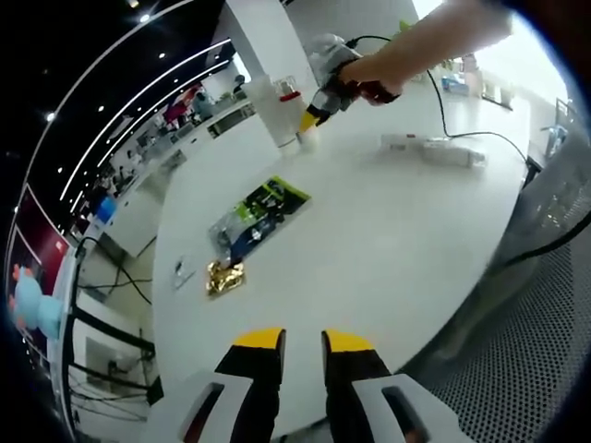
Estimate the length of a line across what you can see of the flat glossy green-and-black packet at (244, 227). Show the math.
Physical size ≈ 15.9 cm
Edge pixels: (216, 253), (290, 186)
Apparent size = √((290 - 216)² + (253 - 186)²) = 100 px
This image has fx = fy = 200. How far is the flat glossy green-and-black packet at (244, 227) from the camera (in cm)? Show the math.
Distance from the camera = focal length · physical size / apparent size = 200 · 15.9 / 100 = 31.8 cm
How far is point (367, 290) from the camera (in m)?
0.174
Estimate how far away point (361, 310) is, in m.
0.165
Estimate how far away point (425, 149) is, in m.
0.249
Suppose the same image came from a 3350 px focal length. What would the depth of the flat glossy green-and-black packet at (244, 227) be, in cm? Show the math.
Distance from the camera = focal length · physical size / apparent size = 3350 · 15.9 / 100 = 532.6 cm
